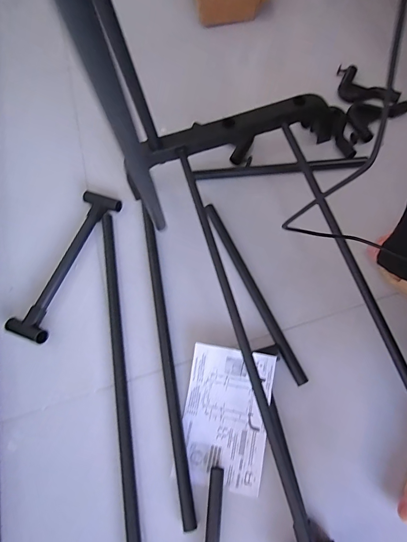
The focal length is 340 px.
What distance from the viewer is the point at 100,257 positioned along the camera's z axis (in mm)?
686

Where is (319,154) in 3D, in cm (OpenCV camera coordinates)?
(26.0, -26.1, 70.6)

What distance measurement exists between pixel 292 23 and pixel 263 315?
865 millimetres

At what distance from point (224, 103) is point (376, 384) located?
2.841 feet

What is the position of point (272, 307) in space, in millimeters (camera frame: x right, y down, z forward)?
(129, 64, 603)

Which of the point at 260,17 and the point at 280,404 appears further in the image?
the point at 260,17

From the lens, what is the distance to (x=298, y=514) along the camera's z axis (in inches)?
16.99

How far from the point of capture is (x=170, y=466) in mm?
581

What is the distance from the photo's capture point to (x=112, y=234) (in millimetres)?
707

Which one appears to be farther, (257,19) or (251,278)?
(257,19)

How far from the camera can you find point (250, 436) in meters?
0.543

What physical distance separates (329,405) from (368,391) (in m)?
0.074

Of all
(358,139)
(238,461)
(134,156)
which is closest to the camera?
(238,461)

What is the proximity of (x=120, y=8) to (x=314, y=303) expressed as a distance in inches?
32.08

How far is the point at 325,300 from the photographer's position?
1.963 feet

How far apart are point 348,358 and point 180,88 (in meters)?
0.843

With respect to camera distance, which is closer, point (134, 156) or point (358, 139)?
point (134, 156)

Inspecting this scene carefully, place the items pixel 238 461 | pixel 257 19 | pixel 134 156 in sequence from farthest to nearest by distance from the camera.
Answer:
pixel 257 19, pixel 134 156, pixel 238 461

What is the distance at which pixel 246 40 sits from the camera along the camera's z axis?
88.9 cm

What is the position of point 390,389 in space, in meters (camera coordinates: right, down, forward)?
(0.329, 0.206, 0.564)

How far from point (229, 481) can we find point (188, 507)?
2.70 inches

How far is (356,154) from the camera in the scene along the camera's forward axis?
0.671 meters

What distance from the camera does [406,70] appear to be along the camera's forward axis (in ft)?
2.503
